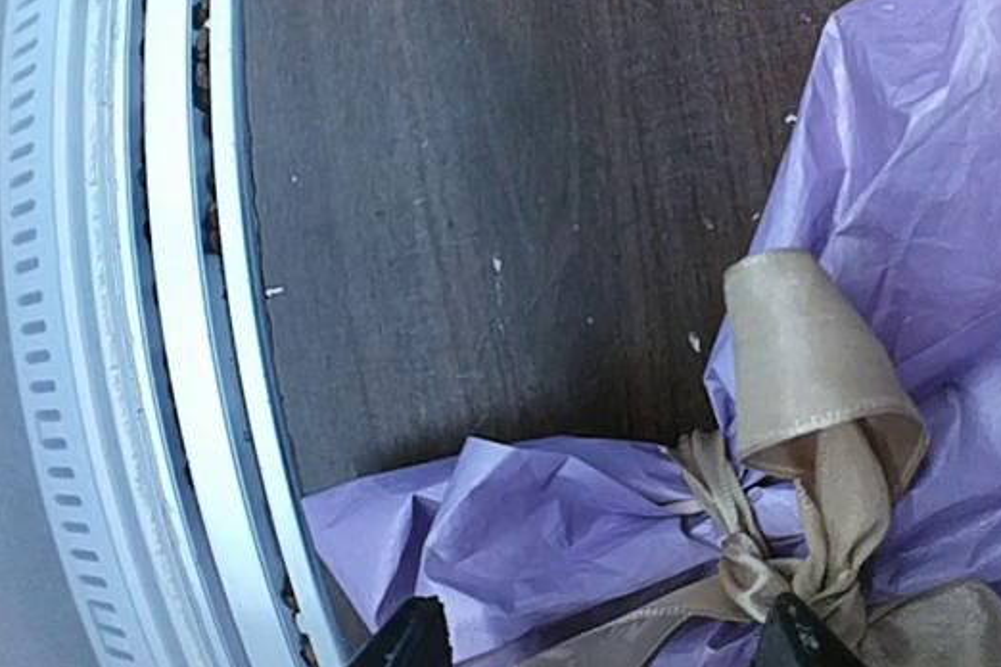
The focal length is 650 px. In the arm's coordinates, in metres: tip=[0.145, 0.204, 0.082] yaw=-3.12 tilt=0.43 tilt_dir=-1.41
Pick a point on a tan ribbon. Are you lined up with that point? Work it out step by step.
Tan ribbon: at (831, 420)
Going straight down, the gripper lands at: (610, 557)
Offset right in the image ≈ 0.033 m
Offset up in the image ≈ 0.034 m
Image right, in the arm's axes = (cos(yaw), sin(yaw)) = (cos(-3.12), sin(-3.12)) = (-1.000, -0.022)
Image up, in the arm's axes = (-sin(yaw), cos(yaw)) = (0.022, -1.000)
Move = offset right × image right + offset up × image up = 0.033 × (-1.000, -0.022) + 0.034 × (0.022, -1.000) = (-0.032, -0.035) m
New position = tip + move = (0.145, 0.204) + (-0.032, -0.035) = (0.113, 0.169) m
Length of the move = √((-0.032)² + (-0.035)²) = 0.047 m
Lined up (within 0.02 m)? 0.047 ≥ 0.02, so no
